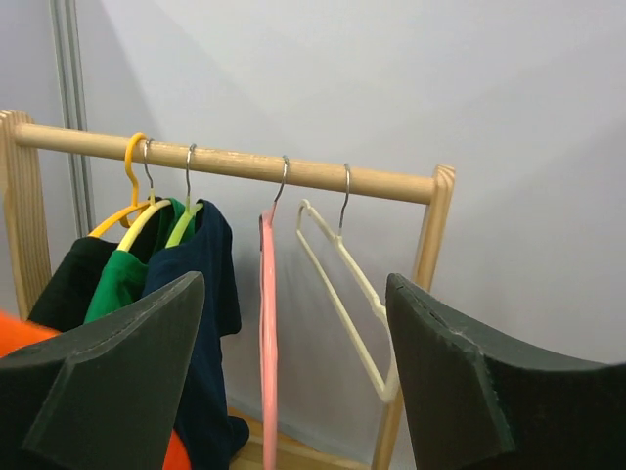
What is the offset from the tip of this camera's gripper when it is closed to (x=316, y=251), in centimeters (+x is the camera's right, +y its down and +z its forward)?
(1.7, 1.2, 50.7)

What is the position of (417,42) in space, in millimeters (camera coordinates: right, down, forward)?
(145, -257, 512)

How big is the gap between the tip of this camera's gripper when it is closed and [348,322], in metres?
0.258

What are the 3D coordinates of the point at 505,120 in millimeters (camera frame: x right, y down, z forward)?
(252, -144, 488)

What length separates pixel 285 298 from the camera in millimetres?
710

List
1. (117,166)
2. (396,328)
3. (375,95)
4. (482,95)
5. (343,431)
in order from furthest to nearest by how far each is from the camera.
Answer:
1. (117,166)
2. (343,431)
3. (375,95)
4. (482,95)
5. (396,328)

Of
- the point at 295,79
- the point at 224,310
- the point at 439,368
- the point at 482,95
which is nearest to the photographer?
the point at 439,368

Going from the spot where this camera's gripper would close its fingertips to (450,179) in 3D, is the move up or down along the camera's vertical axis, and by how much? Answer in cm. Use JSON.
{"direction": "up", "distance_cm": 7.1}

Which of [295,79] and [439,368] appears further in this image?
[295,79]

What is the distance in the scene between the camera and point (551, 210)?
48.9cm

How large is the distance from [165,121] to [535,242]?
0.665m

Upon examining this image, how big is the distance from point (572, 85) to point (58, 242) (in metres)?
0.993

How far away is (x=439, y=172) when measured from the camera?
372 millimetres

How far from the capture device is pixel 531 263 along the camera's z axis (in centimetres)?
51.5

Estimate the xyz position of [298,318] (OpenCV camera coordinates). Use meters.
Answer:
(-0.021, 0.160, 0.708)

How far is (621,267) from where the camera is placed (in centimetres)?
47.0

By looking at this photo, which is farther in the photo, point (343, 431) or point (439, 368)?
point (343, 431)

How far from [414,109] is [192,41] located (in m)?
0.412

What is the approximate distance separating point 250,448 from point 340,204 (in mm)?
472

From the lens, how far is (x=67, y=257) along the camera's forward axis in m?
0.341

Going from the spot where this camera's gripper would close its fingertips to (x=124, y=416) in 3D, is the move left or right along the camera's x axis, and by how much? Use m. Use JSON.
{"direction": "left", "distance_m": 0.036}

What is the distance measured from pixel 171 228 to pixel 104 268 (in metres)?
0.136

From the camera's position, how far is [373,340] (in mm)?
651

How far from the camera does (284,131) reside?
62.9cm

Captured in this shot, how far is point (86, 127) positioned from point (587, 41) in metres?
0.908

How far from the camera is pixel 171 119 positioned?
0.727 m

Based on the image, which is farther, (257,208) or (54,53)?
(54,53)
